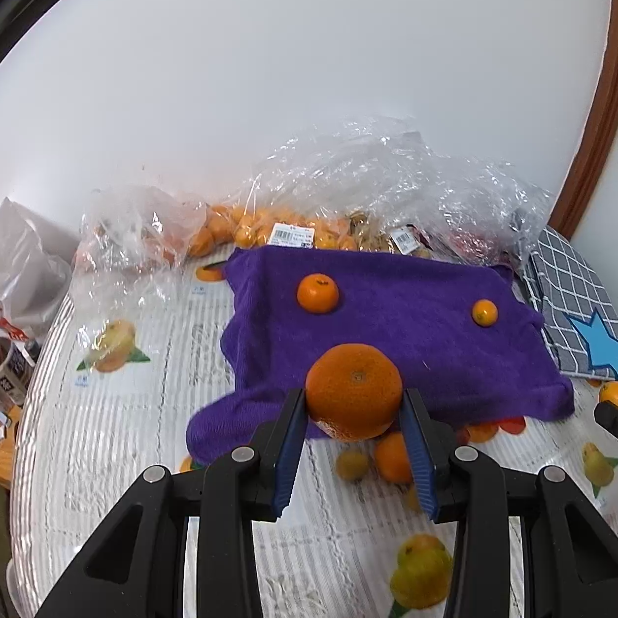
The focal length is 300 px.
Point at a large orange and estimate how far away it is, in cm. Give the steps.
Position in the image: (354, 385)
Endpoints: (353, 343), (353, 440)
Span in the image = 440 − 343 = 97 px
Physical span ≈ 3.9 cm
Depth = focal length × physical span / span in the image = 300 × 3.9 / 97 = 12.1 cm
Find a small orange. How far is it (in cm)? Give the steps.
Position in the image: (318, 294)
Endpoints: (296, 293), (338, 293)
Span in the image = 338 − 296 = 42 px
Physical span ≈ 4.3 cm
Depth = focal length × physical span / span in the image = 300 × 4.3 / 42 = 30.7 cm
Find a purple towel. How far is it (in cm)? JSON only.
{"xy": [408, 307], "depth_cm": 35.8}
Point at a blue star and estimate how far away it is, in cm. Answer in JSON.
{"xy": [605, 352], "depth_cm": 35.4}
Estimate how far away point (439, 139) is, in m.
0.443
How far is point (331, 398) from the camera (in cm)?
10.9
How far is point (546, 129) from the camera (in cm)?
45.1
